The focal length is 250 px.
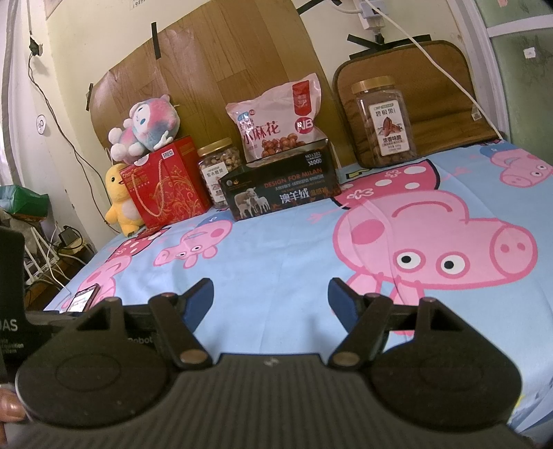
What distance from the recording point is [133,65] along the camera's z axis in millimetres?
592

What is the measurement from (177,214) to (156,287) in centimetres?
31.6

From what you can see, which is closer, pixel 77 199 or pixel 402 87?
pixel 402 87

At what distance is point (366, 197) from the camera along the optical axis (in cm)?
35.4

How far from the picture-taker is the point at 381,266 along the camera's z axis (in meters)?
0.222

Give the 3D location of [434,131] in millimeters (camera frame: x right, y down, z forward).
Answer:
(385, -210, 484)

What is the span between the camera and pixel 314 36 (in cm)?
48.7

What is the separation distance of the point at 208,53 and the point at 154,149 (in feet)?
0.928

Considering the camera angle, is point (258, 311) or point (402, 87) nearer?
point (258, 311)

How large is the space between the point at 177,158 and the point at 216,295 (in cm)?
39.5

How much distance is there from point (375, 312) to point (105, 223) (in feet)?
3.334

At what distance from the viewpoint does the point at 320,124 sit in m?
0.565

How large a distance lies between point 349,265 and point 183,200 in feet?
1.564

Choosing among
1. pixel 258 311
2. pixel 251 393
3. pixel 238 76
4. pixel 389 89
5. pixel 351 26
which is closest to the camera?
pixel 251 393

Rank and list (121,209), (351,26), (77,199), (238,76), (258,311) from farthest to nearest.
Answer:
(77,199) → (121,209) → (238,76) → (351,26) → (258,311)

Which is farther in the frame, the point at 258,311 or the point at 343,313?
the point at 258,311

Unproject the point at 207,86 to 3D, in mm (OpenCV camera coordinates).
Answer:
(-159, -350, 592)

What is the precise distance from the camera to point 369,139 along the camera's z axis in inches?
17.12

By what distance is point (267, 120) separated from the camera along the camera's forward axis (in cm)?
54.7

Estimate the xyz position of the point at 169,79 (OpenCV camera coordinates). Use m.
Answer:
(-0.278, -0.395, 0.600)

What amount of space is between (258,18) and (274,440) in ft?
2.289

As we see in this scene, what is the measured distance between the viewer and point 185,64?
1.877ft

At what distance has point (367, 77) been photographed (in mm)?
491
